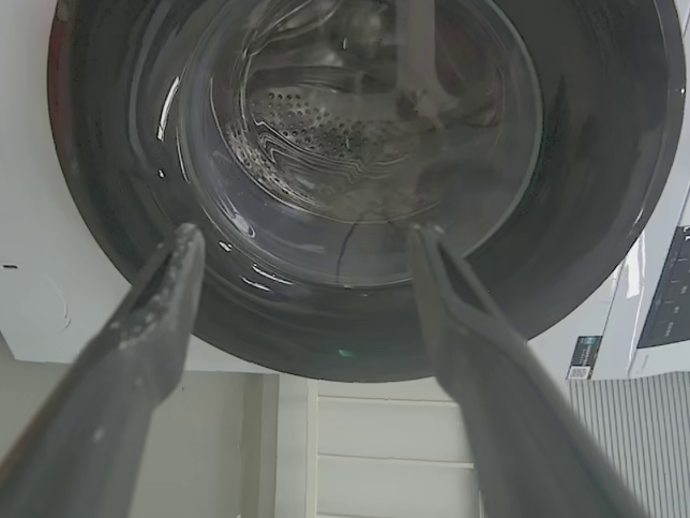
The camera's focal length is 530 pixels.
Seen from the camera, the spot at 569,293 lies at a depth of 47.9 cm.
From the viewpoint of this photo, the spot at 366,296 is 53.2 cm away.
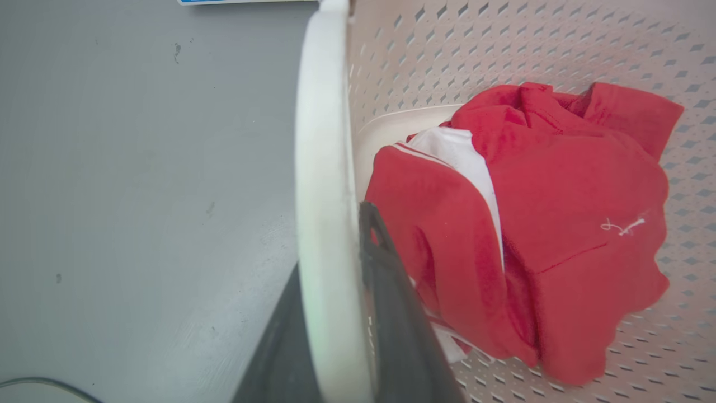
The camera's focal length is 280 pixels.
Seen from the camera, the spot at 276,94 lies at a depth of 38.3 cm.
From the viewpoint of this photo, the spot at 277,71 is 38.6 cm away.
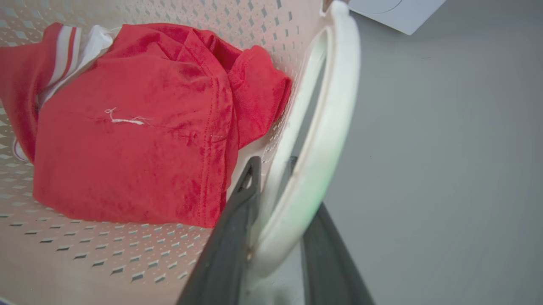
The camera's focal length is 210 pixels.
Seen from the camera, the spot at 492,48 lies at a depth of 43.0 cm.
From the viewpoint of this photo, the spot at 363,14 is 41.2 cm away.
